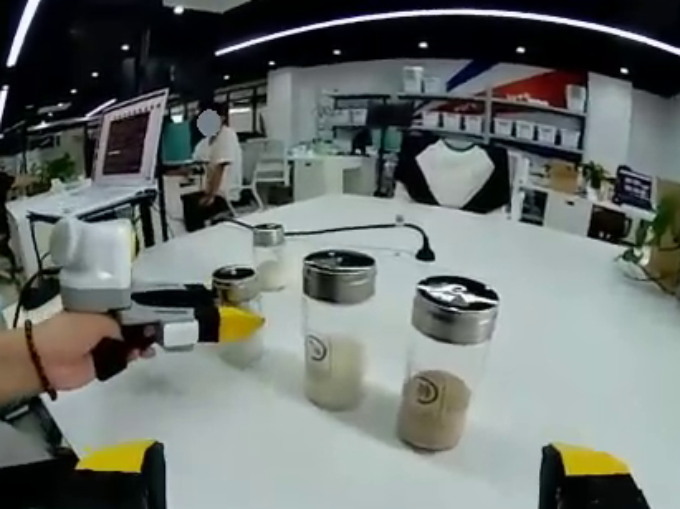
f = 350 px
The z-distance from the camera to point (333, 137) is 225.3 inches.
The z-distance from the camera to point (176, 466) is 7.8 inches.
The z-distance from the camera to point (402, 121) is 151.2 inches.
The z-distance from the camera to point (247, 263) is 23.4 inches.
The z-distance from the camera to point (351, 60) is 212.2 inches.
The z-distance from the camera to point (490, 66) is 177.3 inches.
